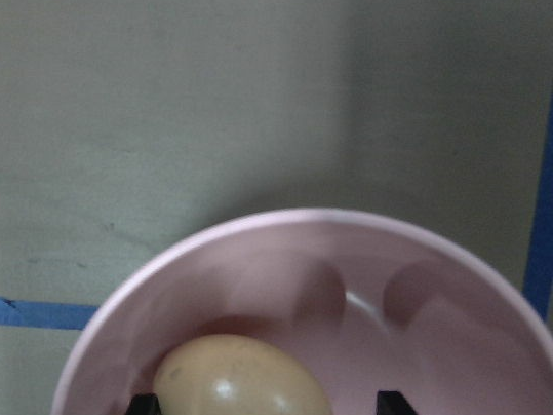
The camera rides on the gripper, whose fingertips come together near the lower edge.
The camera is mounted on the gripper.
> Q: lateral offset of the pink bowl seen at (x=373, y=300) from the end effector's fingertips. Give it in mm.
right: 37
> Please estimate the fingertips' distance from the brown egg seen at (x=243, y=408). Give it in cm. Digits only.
2.6
